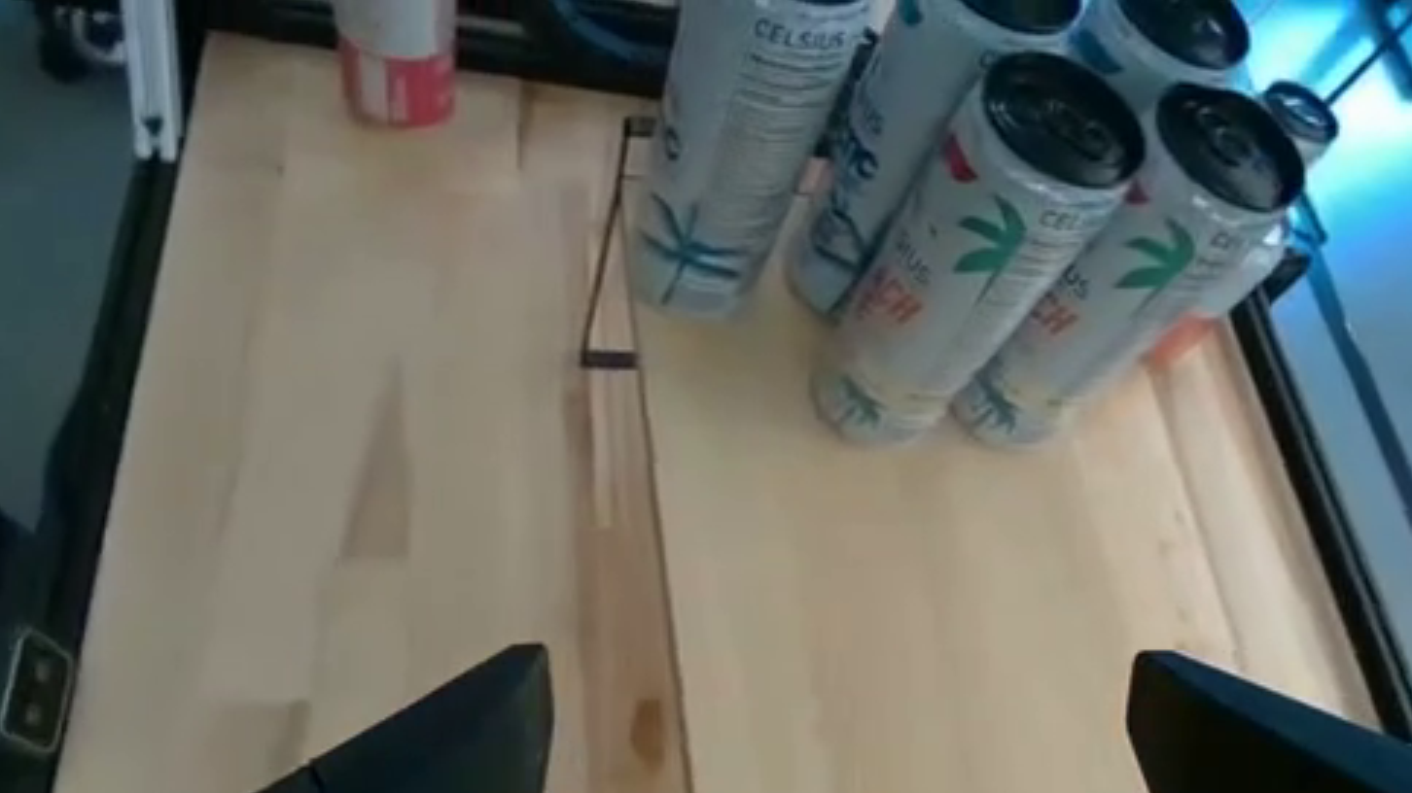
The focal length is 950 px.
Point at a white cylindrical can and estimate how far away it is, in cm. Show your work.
Position in the image: (404, 42)
Edges: (339, 62), (453, 62)
Apparent size = 453 - 339 = 114 px
Real size ≈ 6.4 cm
Depth = focal length × real size / apparent size = 950 × 6.4 / 114 = 53.3 cm
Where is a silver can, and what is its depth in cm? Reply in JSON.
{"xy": [762, 45], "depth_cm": 28.1}
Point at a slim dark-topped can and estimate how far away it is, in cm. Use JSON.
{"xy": [1156, 42], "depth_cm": 31.5}
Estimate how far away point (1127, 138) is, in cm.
28.5
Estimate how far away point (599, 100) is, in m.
0.642
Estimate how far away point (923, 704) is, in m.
0.357
